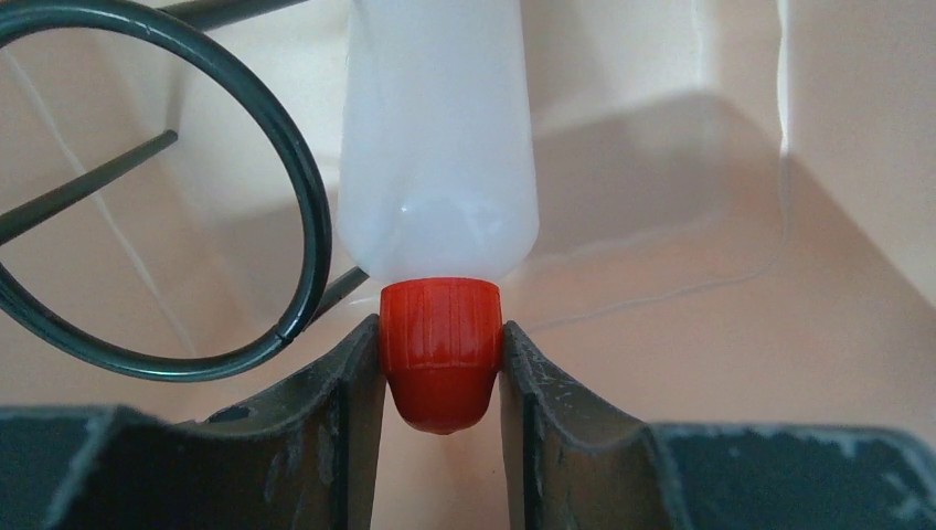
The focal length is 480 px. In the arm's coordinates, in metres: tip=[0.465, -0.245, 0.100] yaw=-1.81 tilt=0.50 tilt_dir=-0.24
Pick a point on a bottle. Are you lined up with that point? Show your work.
Bottle: at (437, 193)
Going straight down, the gripper lands at: (447, 323)
Gap right in the picture ~ -0.001 m
Gap up in the picture ~ 0.044 m
Picture right, in the arm's axes = (cos(yaw), sin(yaw)) = (cos(-1.81), sin(-1.81)) = (-0.237, -0.972)
Picture up, in the arm's axes = (-sin(yaw), cos(yaw)) = (0.972, -0.237)
Move = gap right * picture right + gap up * picture up = -0.001 * (-0.237, -0.972) + 0.044 * (0.972, -0.237) = (0.043, -0.009) m
Goal = tip + move = (0.465, -0.245) + (0.043, -0.009) = (0.508, -0.254) m
Distance to move = sqrt(0.043**2 + (-0.009)**2) = 0.044 m
Lined up (within 0.02 m)? 0.044 >= 0.02, so no
